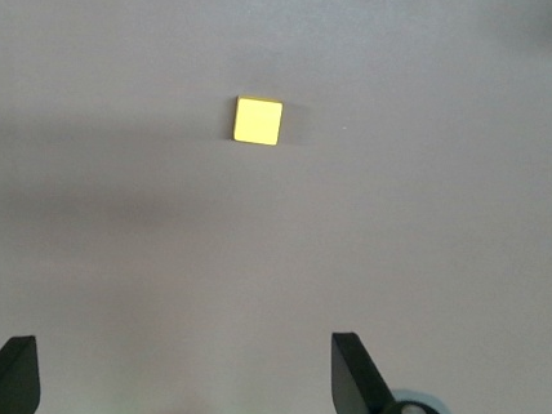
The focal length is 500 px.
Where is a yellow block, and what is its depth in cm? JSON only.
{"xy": [257, 114], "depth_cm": 57.0}
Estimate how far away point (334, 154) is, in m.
0.625
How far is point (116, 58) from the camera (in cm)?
60.6
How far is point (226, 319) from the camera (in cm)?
67.4
